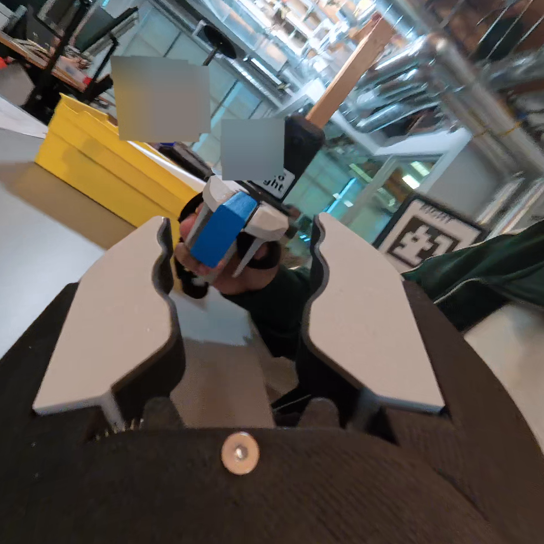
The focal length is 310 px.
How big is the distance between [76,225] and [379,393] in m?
0.372

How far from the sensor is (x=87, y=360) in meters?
0.068

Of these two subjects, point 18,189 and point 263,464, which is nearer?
point 263,464

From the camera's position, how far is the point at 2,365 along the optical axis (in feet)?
0.213

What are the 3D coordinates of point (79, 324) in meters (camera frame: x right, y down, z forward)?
(-0.048, 0.013, 0.075)

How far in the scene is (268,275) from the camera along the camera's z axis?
294 mm

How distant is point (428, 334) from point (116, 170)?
456 mm

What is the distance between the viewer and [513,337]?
1.111 ft

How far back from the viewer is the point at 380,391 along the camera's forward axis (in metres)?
0.068

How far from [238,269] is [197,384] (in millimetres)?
100

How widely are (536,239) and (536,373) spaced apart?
148mm

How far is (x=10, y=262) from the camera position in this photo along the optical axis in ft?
0.705

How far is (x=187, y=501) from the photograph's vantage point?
0.156 feet

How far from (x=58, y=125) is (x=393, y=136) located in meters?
4.741

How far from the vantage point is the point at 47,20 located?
89.7 cm

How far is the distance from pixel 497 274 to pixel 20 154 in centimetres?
61.7

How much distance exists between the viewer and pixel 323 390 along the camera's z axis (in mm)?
76

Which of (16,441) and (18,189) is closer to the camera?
(16,441)

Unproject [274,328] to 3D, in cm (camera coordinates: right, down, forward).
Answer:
(0.0, 7.0, 41.7)

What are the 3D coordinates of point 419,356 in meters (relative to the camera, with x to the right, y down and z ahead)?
(0.032, 0.018, 0.075)
